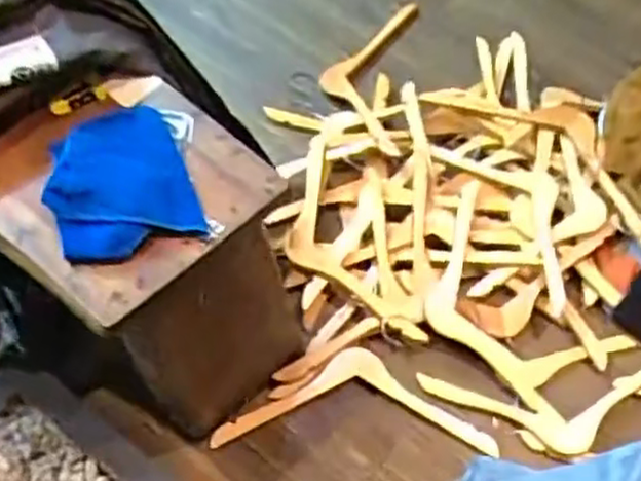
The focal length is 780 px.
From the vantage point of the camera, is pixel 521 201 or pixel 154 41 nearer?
pixel 154 41

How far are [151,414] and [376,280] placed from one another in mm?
399

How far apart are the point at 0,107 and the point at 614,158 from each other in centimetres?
94.6

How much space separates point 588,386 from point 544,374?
2.62 inches

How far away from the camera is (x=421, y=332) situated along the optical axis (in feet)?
3.849

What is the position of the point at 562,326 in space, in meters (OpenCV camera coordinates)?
(0.378, 0.135, 1.205)

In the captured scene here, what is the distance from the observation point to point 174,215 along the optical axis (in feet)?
2.468

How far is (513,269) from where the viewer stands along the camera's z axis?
4.008ft

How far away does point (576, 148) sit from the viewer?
1311 mm

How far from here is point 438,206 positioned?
1273 millimetres

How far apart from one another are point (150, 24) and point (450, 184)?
578 millimetres

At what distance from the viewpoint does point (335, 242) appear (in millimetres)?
1239

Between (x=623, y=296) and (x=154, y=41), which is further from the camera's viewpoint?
(x=623, y=296)

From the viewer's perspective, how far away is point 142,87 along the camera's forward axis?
855mm

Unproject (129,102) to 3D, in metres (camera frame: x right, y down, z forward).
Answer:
(-0.210, -0.150, 0.870)

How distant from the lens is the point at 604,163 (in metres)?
1.309

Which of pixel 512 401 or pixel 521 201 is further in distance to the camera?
pixel 521 201

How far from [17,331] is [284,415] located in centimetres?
44.2

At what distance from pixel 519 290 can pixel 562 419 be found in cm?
21.1

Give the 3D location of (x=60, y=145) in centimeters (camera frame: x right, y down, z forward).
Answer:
(-26.8, -9.6, 80.9)

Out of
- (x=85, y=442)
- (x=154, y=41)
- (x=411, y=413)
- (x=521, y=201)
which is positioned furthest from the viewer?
(x=521, y=201)

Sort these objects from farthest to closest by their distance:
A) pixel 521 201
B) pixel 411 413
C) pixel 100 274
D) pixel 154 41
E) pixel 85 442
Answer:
pixel 521 201 > pixel 411 413 > pixel 85 442 > pixel 154 41 > pixel 100 274

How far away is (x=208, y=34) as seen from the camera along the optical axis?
1.625 m
